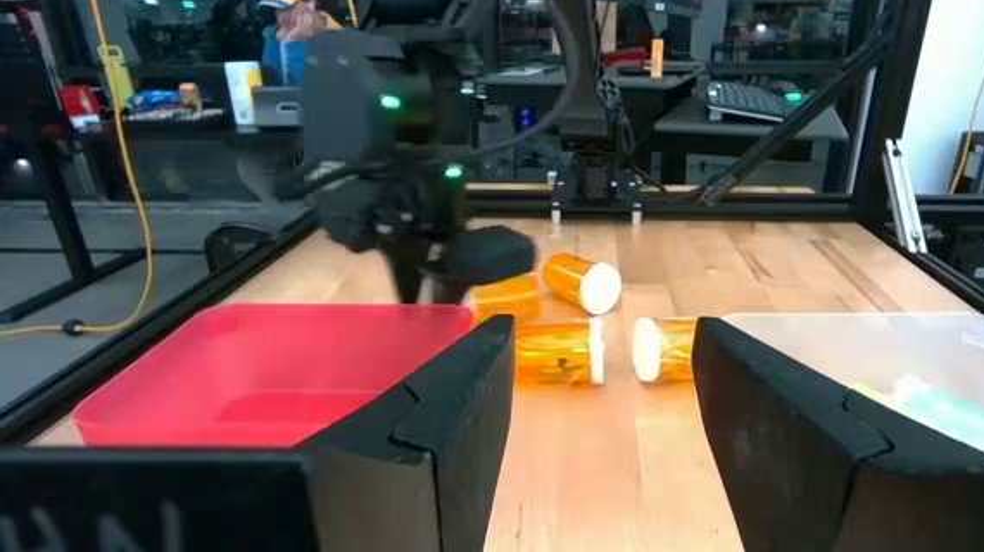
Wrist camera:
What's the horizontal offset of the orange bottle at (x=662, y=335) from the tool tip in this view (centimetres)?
6.4 cm to the right.
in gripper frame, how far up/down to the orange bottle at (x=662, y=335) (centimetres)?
14.0 cm down.
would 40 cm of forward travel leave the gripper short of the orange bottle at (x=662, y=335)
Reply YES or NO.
NO.
